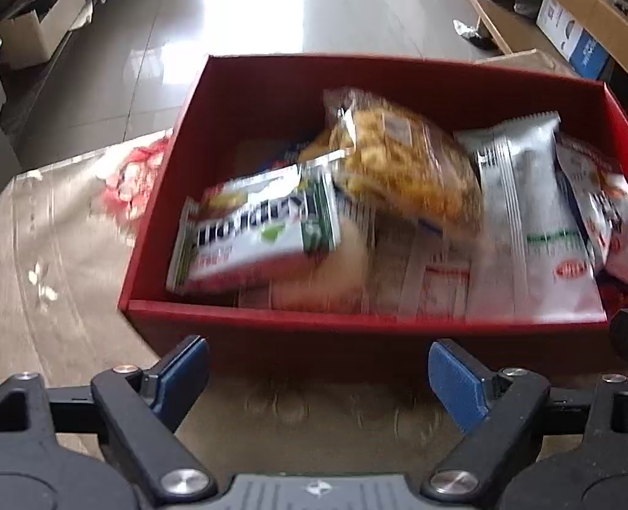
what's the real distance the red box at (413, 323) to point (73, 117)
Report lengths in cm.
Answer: Around 80.8 cm, point to point.
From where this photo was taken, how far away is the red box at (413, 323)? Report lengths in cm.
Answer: The red box at (413, 323) sits about 16.6 cm away.
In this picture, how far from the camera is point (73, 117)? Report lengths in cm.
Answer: 74.7 cm or so.
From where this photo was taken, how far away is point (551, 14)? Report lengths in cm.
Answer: 67.3 cm, roughly.
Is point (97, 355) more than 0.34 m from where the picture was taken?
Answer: no
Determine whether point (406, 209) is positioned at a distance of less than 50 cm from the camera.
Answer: yes
